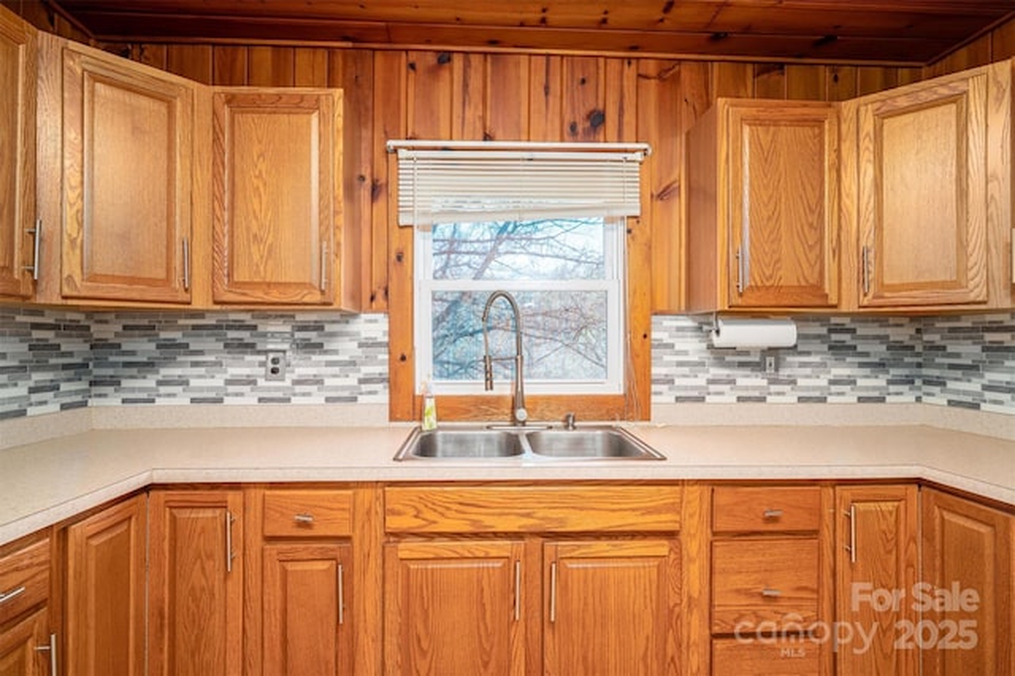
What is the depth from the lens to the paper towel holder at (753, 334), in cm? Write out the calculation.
Opposite edges: (709, 333), (798, 335)
Real size parallel to the image plane ~ 31.9 cm
Size in pixels = sqrt((798 - 709)**2 + (335 - 333)**2) = 89 px
Focal length ~ 590 px
Depth = focal length * real size / size in pixels = 590 * 31.9 / 89 = 211.5 cm
